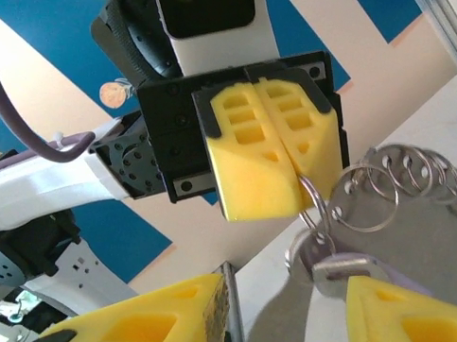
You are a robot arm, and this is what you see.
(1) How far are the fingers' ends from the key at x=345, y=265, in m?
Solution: approx 0.034 m
